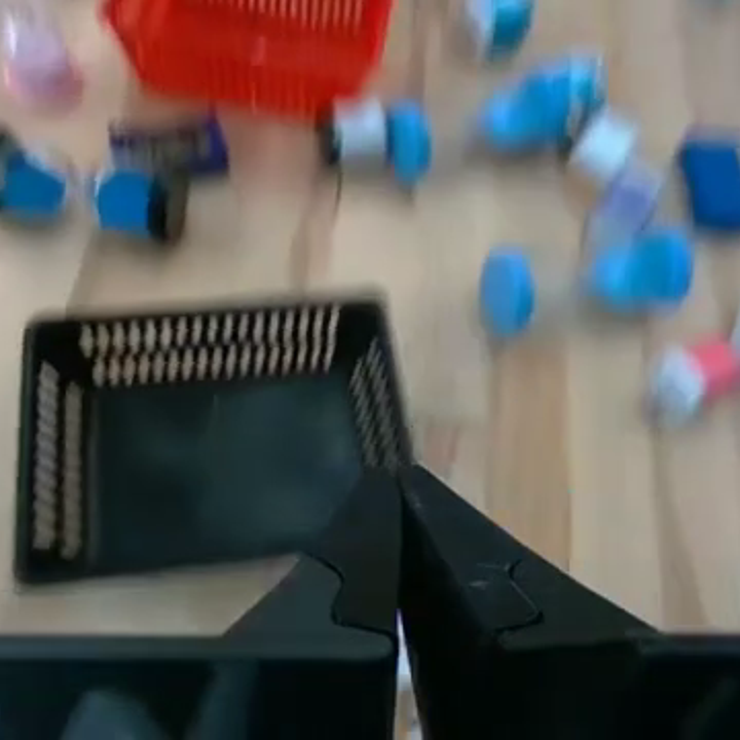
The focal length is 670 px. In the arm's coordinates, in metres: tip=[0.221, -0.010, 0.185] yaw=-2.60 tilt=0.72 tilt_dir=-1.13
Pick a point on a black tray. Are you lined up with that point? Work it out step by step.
Black tray: at (204, 430)
Going straight down, the gripper lands at: (323, 581)
Error right in the image: about -0.057 m
Error up in the image: about 0.070 m
Image right, in the arm's axes = (cos(yaw), sin(yaw)) = (cos(-2.60), sin(-2.60)) = (-0.857, -0.516)
Image up, in the arm's axes = (-sin(yaw), cos(yaw)) = (0.516, -0.857)
Move = error right * image right + error up * image up = -0.057 * (-0.857, -0.516) + 0.070 * (0.516, -0.857) = (0.085, -0.031) m
Goal = tip + move = (0.221, -0.010) + (0.085, -0.031) = (0.306, -0.041) m
Distance to move = sqrt(0.085^2 + (-0.031)^2) = 0.090 m
Lined up (within 0.02 m)? 0.090 >= 0.02, so no
